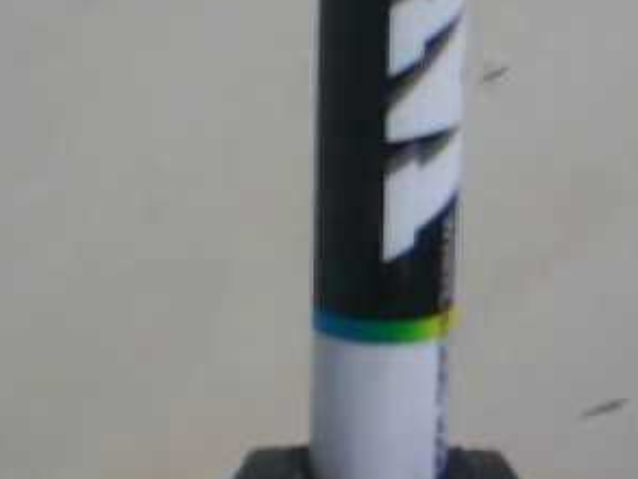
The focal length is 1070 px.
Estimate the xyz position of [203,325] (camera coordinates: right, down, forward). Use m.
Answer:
(-0.038, 0.028, 0.355)

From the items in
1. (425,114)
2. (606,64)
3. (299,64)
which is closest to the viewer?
(425,114)

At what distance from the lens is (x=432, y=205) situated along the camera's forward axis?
0.330 ft

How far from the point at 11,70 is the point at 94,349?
10.1 cm

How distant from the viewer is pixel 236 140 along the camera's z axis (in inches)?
13.76

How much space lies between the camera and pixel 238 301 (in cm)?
35.0

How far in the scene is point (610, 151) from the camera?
306 mm

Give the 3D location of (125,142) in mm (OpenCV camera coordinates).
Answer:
(-65, -32, 364)

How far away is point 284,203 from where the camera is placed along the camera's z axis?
0.34m

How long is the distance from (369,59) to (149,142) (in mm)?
271

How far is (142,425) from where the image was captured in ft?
1.19

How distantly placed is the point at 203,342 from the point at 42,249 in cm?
6.8

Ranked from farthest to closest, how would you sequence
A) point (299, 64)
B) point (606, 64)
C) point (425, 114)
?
1. point (299, 64)
2. point (606, 64)
3. point (425, 114)

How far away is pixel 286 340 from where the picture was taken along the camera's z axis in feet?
1.13

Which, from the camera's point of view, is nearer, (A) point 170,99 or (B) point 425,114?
(B) point 425,114

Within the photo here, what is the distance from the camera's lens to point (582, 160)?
30.9cm

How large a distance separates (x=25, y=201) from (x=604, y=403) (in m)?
0.21

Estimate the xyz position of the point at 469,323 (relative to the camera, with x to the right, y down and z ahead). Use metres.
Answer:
(0.046, 0.025, 0.322)

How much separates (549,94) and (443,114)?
0.731 ft

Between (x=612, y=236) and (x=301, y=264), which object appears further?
(x=301, y=264)

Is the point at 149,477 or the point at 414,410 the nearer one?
the point at 414,410

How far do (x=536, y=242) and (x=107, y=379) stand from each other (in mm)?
153

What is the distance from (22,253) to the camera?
0.38m
